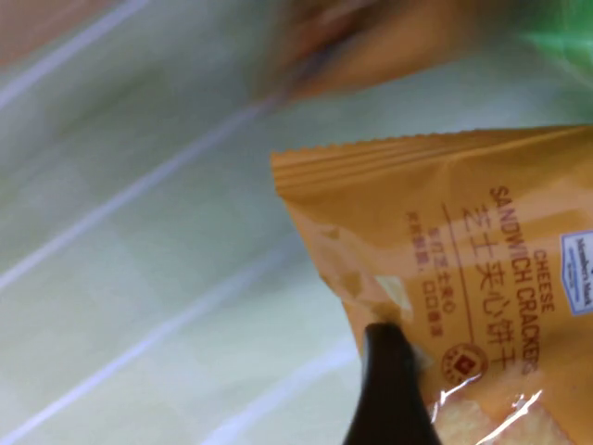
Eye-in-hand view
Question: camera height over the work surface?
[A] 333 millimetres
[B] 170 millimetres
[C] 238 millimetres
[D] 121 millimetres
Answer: B

